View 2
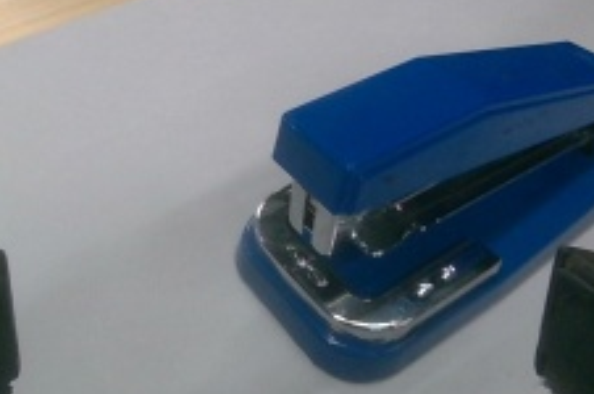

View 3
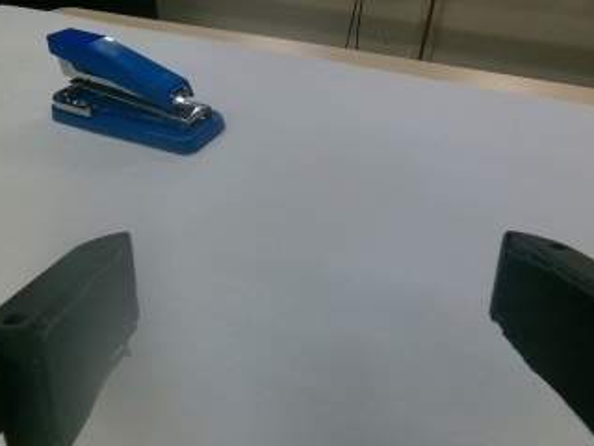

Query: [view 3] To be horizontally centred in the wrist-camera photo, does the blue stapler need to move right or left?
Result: Right
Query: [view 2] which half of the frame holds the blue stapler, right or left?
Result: Right
